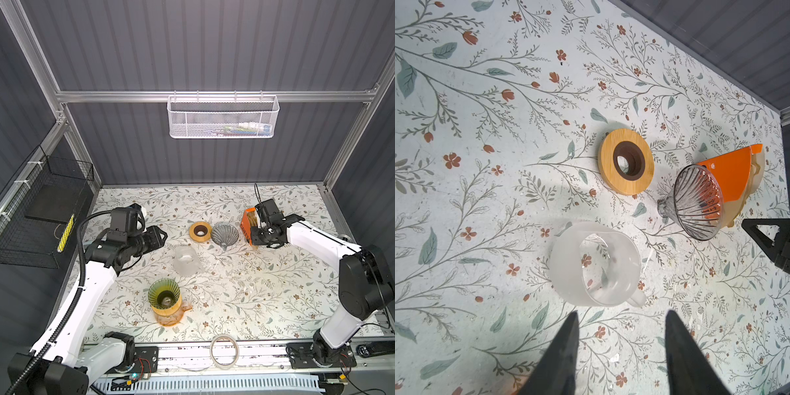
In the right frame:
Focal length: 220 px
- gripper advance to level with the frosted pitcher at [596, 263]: 0.191 metres
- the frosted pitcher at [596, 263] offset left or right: left by 0.034 metres
